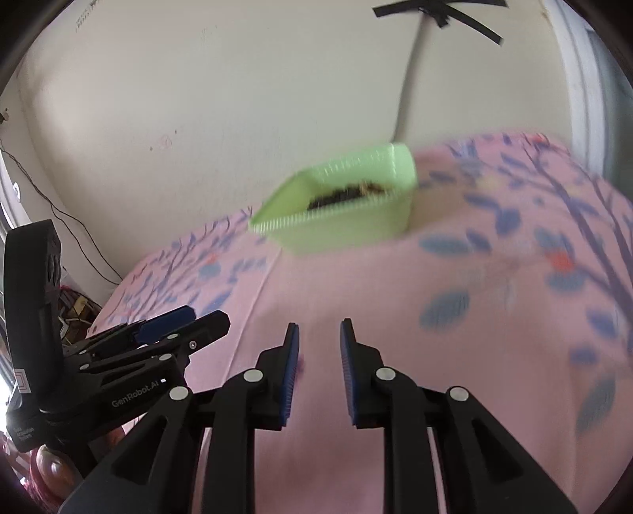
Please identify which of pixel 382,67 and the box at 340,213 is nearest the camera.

the box at 340,213

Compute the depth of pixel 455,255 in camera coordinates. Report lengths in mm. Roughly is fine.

174 millimeters

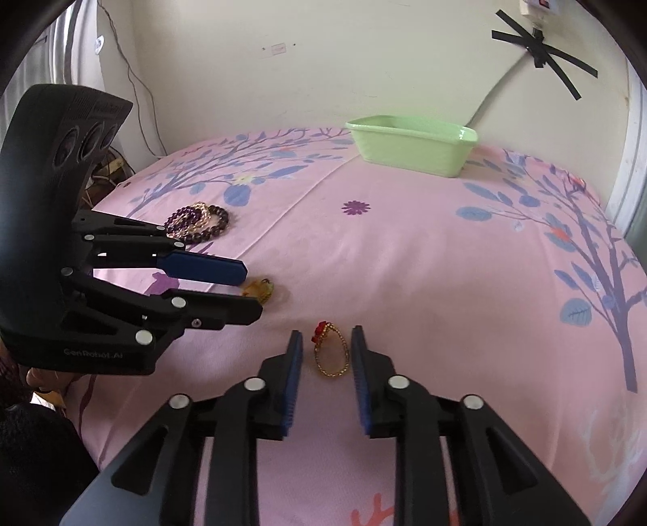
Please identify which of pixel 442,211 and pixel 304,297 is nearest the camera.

pixel 304,297

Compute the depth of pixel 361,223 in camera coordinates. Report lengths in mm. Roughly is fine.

202 millimeters

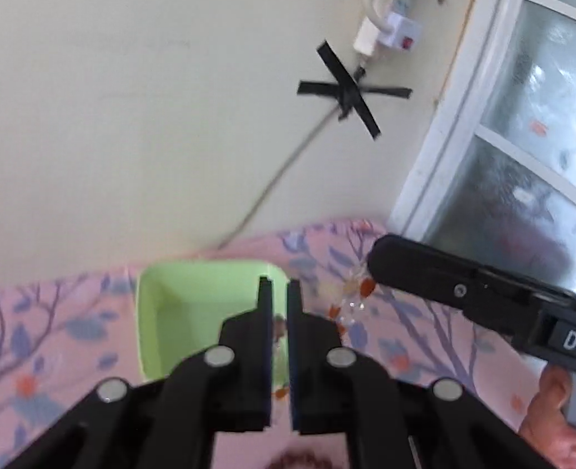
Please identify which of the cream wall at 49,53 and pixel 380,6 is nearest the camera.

the cream wall at 49,53

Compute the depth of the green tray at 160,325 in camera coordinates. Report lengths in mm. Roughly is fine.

362 millimeters

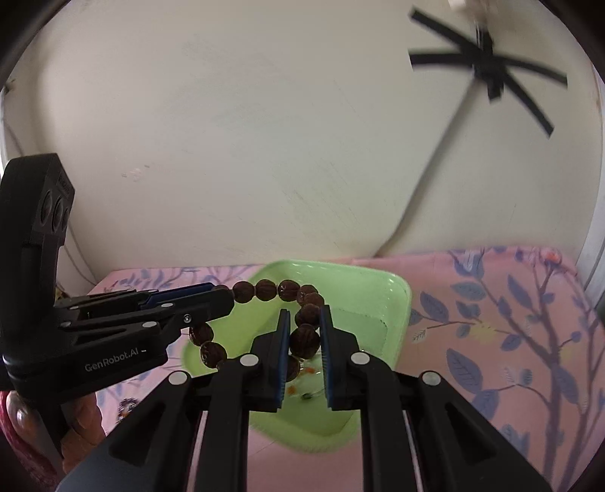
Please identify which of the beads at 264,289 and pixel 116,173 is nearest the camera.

the beads at 264,289

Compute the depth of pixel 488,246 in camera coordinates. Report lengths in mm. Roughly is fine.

236 millimeters

